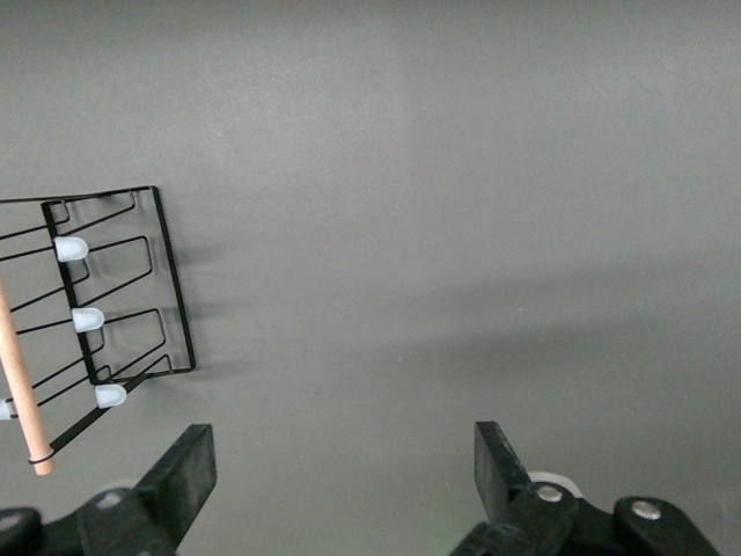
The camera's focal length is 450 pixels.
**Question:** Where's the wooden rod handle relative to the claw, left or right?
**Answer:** left

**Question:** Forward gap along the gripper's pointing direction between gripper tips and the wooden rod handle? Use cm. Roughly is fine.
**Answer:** approx. 21cm

